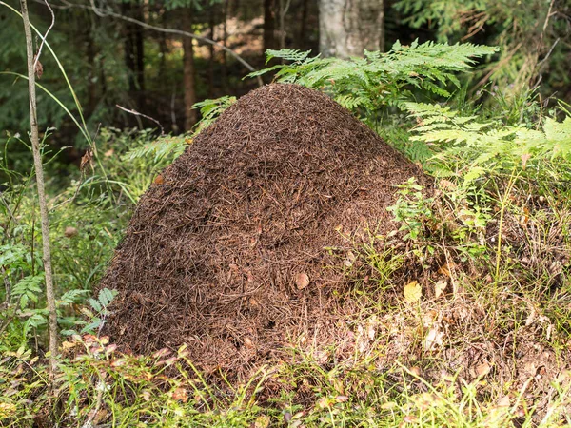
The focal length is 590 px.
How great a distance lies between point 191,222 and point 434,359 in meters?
1.48

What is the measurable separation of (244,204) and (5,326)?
4.59 feet

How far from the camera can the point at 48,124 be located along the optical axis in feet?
30.0

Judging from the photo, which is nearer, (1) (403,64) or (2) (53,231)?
(1) (403,64)

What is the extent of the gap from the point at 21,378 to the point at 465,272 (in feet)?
7.81

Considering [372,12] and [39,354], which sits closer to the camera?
[39,354]

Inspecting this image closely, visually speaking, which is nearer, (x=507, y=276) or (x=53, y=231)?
(x=507, y=276)

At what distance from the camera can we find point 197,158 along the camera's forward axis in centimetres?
346

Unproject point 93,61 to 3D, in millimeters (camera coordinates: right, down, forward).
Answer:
(-3077, -2451, 9453)

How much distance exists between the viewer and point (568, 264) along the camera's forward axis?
317 cm

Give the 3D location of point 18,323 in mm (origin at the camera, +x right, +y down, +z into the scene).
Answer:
(-1583, 652, 3492)

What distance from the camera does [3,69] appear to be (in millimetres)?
8578

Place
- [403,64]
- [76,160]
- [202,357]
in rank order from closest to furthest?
[202,357] → [403,64] → [76,160]

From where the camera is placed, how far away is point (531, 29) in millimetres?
7094

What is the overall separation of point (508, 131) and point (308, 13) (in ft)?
33.5

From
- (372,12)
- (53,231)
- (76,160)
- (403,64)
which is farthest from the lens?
(76,160)

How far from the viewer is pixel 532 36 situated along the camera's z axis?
22.7ft

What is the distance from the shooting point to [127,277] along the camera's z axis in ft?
10.8

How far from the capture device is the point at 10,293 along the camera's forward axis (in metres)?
3.13

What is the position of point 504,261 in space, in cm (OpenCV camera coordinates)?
(120, 26, 323)

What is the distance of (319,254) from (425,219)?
0.61 metres

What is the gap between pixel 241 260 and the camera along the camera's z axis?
318 cm

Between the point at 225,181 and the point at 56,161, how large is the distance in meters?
7.78
